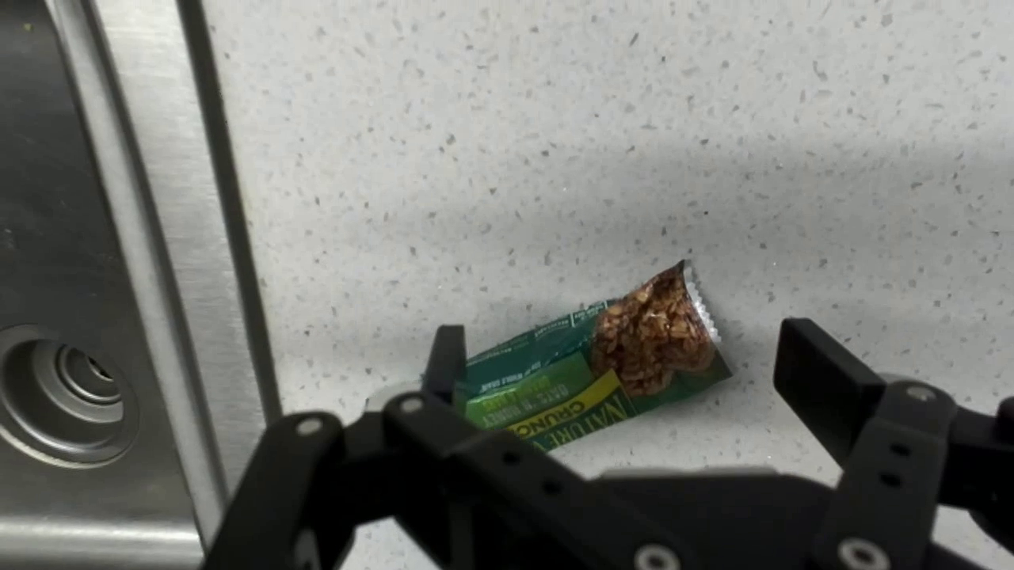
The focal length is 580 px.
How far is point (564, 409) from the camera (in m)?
0.200
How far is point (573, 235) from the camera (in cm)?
20.0
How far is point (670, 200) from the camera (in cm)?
19.3
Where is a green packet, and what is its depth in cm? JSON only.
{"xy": [624, 357], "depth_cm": 19.3}
